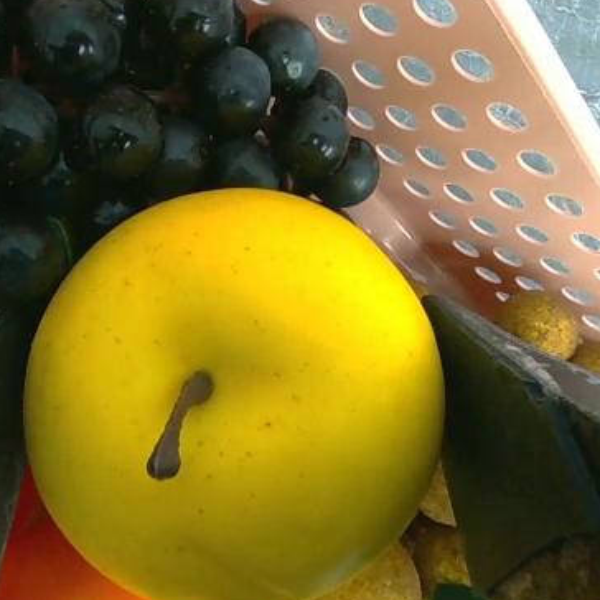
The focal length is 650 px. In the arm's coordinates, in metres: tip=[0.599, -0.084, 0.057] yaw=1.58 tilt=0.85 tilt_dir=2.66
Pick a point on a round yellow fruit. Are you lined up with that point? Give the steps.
Round yellow fruit: pixel (231, 401)
Spot straight below the gripper: (230, 309)
Error right in the image ≈ -0.026 m
Error up in the image ≈ 0.002 m
Image right, in the arm's axes = (cos(yaw), sin(yaw)) = (cos(1.58), sin(1.58)) = (-0.009, 1.000)
Image up, in the arm's axes = (-sin(yaw), cos(yaw)) = (-1.000, -0.009)
Move = error right · image right + error up · image up = -0.026 · (-0.009, 1.000) + 0.002 · (-1.000, -0.009) = (-0.002, -0.026) m
New position = tip + move = (0.599, -0.084) + (-0.002, -0.026) = (0.597, -0.110) m
Length of the move = √((-0.002)² + (-0.026)²) = 0.026 m
Lined up (within 0.02 m)? 0.026 ≥ 0.02, so no
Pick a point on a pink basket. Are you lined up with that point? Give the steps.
Pink basket: pixel (495, 112)
Spot straight below the gripper: (230, 309)
Error right in the image ≈ 0.046 m
Error up in the image ≈ 0.045 m
Image right, in the arm's axes = (cos(yaw), sin(yaw)) = (cos(1.58), sin(1.58)) = (-0.009, 1.000)
Image up, in the arm's axes = (-sin(yaw), cos(yaw)) = (-1.000, -0.009)
Move = error right · image right + error up · image up = 0.046 · (-0.009, 1.000) + 0.045 · (-1.000, -0.009) = (-0.045, 0.046) m
New position = tip + move = (0.599, -0.084) + (-0.045, 0.046) = (0.554, -0.038) m
Length of the move = √((-0.045)² + 0.046²) = 0.064 m
Lined up (within 0.02 m)? 0.064 ≥ 0.02, so no
